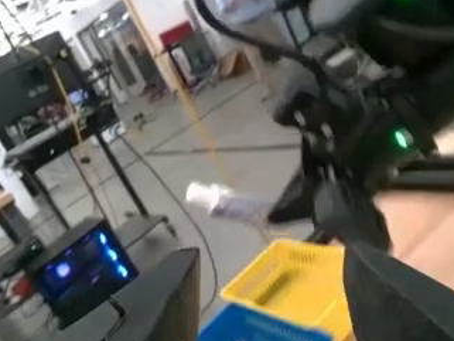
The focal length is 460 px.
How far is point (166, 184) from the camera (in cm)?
421.7
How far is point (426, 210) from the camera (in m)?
0.611
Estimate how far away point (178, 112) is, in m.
6.511
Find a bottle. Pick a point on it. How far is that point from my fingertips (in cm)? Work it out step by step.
Where the fingertips would meet: pixel (269, 257), depth ≈ 11.0 cm
Bottle: pixel (228, 205), depth ≈ 38.0 cm
Ahead = object depth - fingertip depth = 38.0 - 11.0 = 27.0 cm
Right of the fingertips ≈ -0.9 cm
Down from the fingertips ≈ 0.5 cm
Straight-line distance = √(ahead² + right² + down²) = √(27.0² + (-0.9)² + 0.5²) = 27.0 cm
